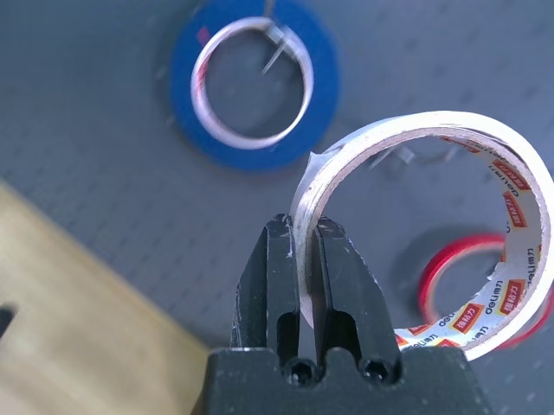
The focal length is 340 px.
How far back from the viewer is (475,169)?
0.23 m

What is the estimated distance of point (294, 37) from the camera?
214 millimetres

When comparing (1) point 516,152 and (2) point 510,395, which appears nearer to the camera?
(1) point 516,152

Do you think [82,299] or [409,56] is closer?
[409,56]

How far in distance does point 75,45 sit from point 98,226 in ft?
0.49

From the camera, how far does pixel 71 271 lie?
0.29 meters

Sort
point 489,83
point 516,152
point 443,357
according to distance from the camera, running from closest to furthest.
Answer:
1. point 443,357
2. point 516,152
3. point 489,83

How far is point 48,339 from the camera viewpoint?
244mm

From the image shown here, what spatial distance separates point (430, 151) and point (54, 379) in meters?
0.30

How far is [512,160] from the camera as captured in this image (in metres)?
0.11

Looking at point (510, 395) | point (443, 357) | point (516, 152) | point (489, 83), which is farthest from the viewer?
point (510, 395)

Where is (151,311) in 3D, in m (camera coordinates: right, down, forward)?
(-0.113, 0.098, 0.316)

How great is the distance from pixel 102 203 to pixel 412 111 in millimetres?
259

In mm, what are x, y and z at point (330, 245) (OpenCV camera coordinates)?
(16, 12, 100)

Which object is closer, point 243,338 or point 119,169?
point 243,338

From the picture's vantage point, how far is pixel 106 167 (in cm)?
28.5

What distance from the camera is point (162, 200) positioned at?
0.28 meters

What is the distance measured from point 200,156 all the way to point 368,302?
8.21 inches

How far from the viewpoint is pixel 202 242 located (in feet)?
0.94

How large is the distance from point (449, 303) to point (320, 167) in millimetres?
210

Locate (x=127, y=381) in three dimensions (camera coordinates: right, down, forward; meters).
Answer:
(-0.111, 0.134, 0.257)

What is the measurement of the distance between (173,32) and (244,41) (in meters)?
0.05

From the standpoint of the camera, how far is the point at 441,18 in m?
0.20
